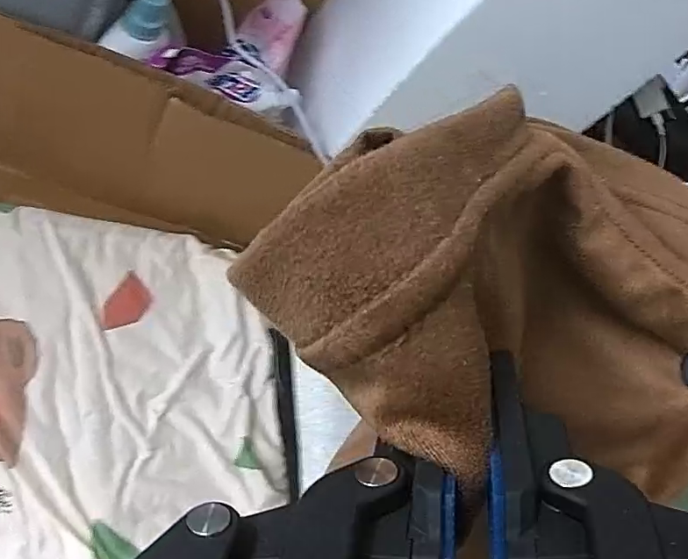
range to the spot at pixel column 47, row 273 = 58 cm
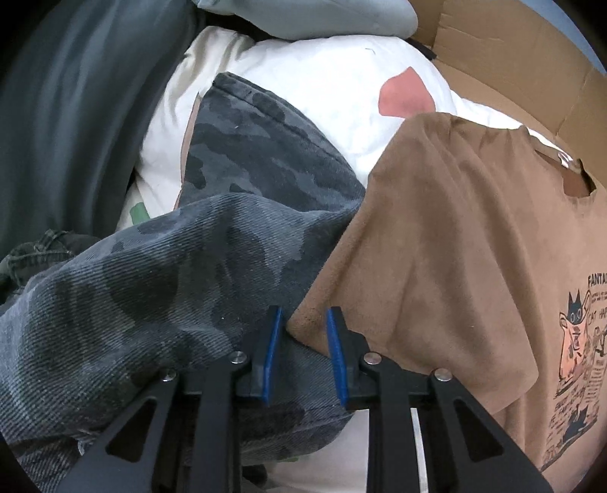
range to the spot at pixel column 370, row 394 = 6 cm
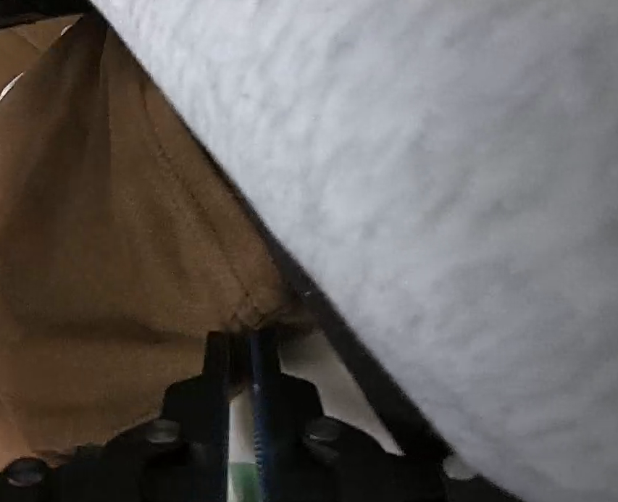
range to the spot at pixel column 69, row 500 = 6 cm
